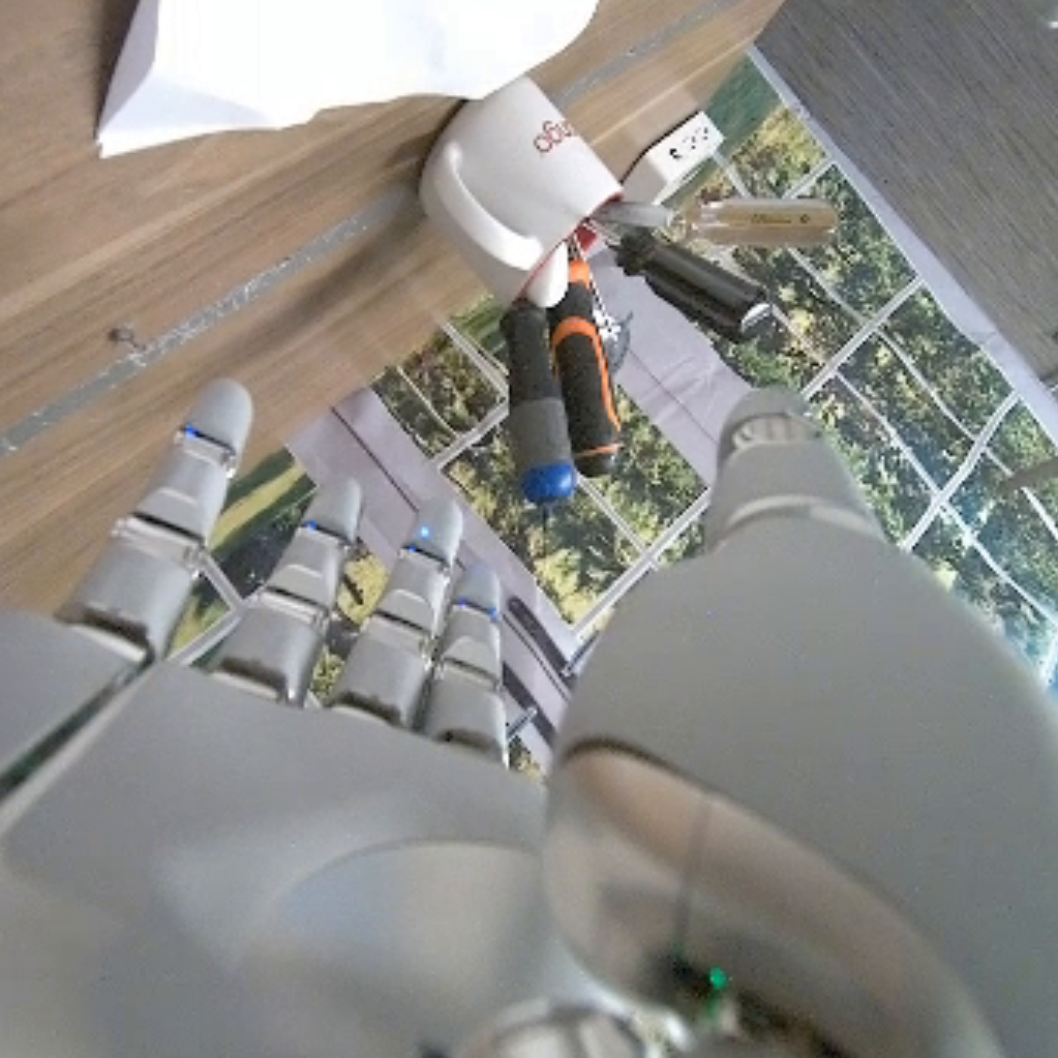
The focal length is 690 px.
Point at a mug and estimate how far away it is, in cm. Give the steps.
Location: (513, 181)
Opposite edges: (453, 115), (561, 243)
Span in the image = √((561 - 453)² + (243 - 115)²) = 167 px
Physical span ≈ 8.7 cm
Depth = focal length × physical span / span in the image = 690 × 8.7 / 167 = 35.9 cm
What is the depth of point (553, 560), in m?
0.657
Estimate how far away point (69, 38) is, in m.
0.184
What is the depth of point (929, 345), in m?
0.938
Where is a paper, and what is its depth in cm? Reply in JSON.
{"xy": [265, 41], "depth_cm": 22.6}
